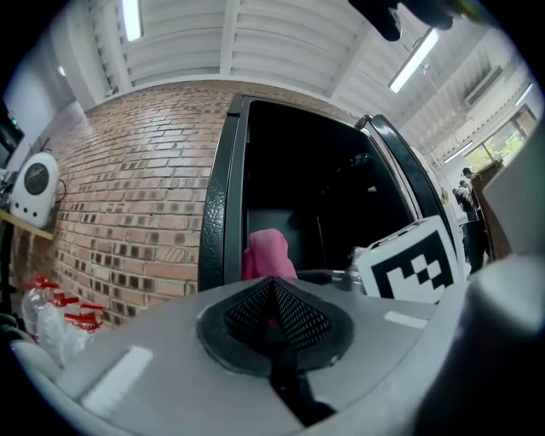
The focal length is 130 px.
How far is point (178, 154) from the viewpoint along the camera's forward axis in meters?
0.518

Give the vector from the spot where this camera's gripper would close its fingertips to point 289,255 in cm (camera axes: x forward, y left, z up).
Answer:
(31.1, -5.2, -8.5)

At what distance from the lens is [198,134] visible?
588mm

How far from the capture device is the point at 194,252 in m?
0.399

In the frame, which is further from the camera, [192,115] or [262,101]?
[192,115]

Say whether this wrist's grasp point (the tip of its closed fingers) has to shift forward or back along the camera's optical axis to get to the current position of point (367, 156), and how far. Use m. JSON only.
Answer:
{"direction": "forward", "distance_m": 0.158}

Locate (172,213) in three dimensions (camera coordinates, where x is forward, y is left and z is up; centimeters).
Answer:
(42.5, 38.5, 0.4)

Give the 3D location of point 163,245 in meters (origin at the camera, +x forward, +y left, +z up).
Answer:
(0.376, 0.389, -0.113)

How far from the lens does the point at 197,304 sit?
0.054 metres

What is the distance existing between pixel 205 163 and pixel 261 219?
1.262ft

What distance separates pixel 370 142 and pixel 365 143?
0.012 metres

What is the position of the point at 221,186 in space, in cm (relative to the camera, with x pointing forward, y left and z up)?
(11.4, 4.7, 2.6)

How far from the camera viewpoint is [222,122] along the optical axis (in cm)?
66.3

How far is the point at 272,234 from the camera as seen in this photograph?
164 millimetres

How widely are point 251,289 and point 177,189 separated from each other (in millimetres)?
560

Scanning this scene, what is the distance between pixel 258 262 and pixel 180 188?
51.0 centimetres

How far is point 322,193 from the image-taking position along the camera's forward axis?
0.409 m

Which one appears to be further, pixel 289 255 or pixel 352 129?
pixel 289 255

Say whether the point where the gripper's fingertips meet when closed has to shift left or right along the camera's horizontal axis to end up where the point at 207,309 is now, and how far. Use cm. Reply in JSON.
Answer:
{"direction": "left", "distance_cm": 4.0}

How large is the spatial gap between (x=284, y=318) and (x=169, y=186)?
0.615 metres

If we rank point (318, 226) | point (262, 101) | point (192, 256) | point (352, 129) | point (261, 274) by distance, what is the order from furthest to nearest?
point (318, 226) → point (192, 256) → point (352, 129) → point (262, 101) → point (261, 274)

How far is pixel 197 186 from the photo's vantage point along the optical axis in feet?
1.604

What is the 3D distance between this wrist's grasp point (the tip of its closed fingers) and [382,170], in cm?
32.3

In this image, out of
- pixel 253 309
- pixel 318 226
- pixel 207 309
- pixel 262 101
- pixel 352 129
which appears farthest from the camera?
pixel 318 226

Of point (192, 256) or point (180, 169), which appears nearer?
point (192, 256)

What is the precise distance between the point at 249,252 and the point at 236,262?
7.1 cm

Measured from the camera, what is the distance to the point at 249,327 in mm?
71
